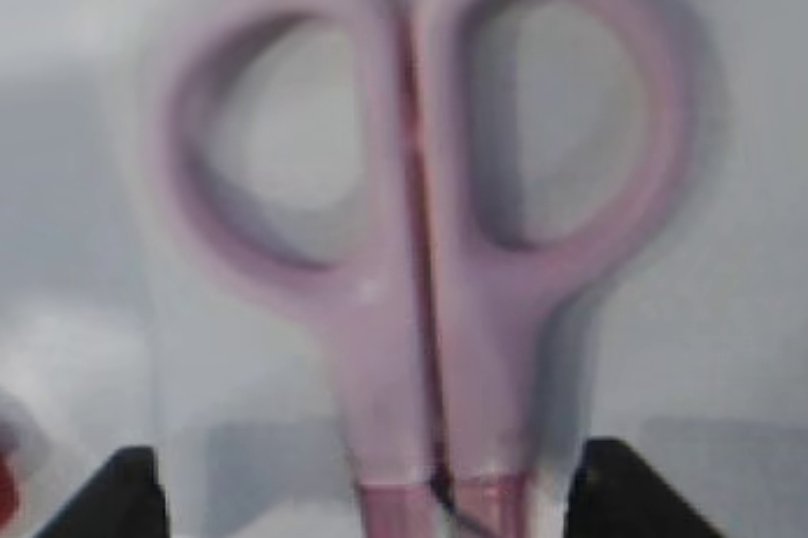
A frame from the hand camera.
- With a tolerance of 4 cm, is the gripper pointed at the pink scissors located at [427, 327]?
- yep
